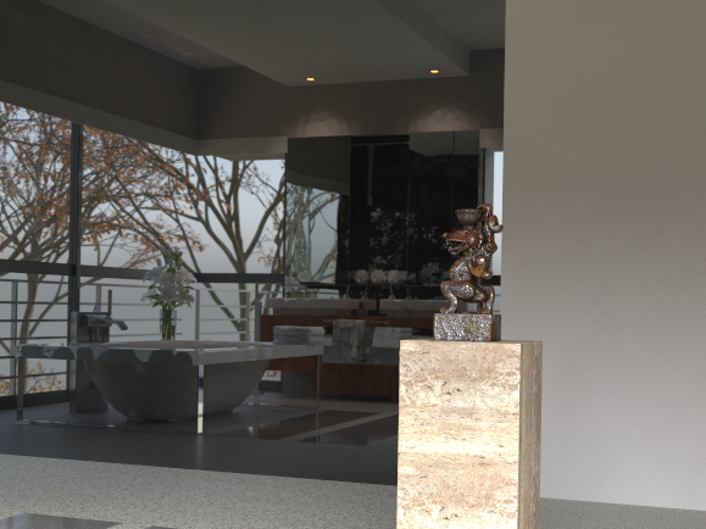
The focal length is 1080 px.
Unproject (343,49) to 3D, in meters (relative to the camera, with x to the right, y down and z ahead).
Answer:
(-0.04, -0.97, 4.91)

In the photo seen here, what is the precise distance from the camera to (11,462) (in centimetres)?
521

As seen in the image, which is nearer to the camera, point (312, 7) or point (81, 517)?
point (81, 517)

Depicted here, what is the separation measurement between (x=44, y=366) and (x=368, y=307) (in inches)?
69.3

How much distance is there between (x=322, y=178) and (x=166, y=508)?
5.45 ft

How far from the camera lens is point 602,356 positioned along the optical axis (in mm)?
4433

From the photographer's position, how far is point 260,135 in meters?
5.04

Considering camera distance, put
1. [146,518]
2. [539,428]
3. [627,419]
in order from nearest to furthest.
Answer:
[539,428] → [146,518] → [627,419]

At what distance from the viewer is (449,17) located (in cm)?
474

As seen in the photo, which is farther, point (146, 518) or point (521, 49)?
point (521, 49)

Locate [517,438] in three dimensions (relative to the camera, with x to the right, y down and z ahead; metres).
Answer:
(0.42, 0.45, 2.75)

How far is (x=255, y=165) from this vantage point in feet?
16.6

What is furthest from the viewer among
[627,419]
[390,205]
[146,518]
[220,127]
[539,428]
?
[220,127]

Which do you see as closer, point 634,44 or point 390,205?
point 634,44

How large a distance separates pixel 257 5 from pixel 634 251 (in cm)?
207

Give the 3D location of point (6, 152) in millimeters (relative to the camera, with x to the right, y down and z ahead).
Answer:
(-1771, -570, 5556)

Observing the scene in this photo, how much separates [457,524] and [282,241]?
2388mm

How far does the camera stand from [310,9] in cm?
498

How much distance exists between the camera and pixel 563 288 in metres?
4.50

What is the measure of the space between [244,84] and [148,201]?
2.43ft

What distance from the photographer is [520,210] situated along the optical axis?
459 centimetres

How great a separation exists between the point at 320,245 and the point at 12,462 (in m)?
1.85

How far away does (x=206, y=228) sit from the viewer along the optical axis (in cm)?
512
